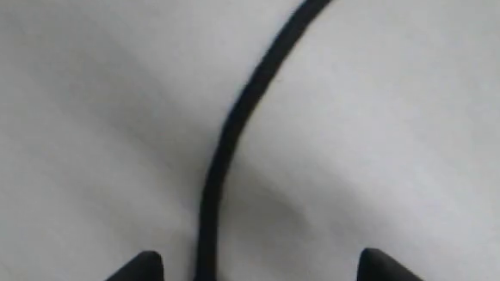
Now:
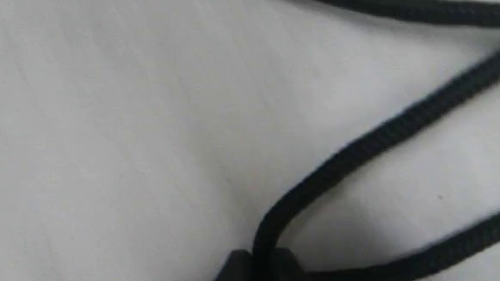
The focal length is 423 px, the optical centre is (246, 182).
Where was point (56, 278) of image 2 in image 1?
[9, 268]
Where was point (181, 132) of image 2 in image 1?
[68, 104]
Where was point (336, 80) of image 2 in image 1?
[184, 18]
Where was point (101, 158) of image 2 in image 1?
[5, 151]
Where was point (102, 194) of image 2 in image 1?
[20, 182]
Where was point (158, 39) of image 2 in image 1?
[13, 25]
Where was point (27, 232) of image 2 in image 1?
out of view
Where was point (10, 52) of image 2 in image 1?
out of view
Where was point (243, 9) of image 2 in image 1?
out of view
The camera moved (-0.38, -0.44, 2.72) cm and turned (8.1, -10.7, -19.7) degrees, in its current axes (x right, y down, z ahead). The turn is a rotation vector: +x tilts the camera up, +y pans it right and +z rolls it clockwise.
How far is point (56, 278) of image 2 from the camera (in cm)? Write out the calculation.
In image 1: (9, 268)
Lens distortion: small
Without the rotation = (9, 268) rotated by (-8.1, 10.7, 19.7) degrees = (75, 253)
Disparity in y = 253 - 278 = -25 px
Pixels from centre = 253 - 182 = 71 px
Depth = (focal length × move down - pixels from centre × move ahead) / disparity = (423 × (-0.44) - 71 × 2.72) / (-25) = (-186.12 - 193.12) / (-25) = -379.24 / (-25) = 15.2 cm
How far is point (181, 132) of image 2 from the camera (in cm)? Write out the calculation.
In image 1: (68, 104)
Lens distortion: small
Without the rotation = (68, 104) rotated by (-8.1, 10.7, 19.7) degrees = (180, 128)
Disparity in y = 128 - 132 = -4 px, too small to triangulate
Depth by eye ≈ 14.2 cm
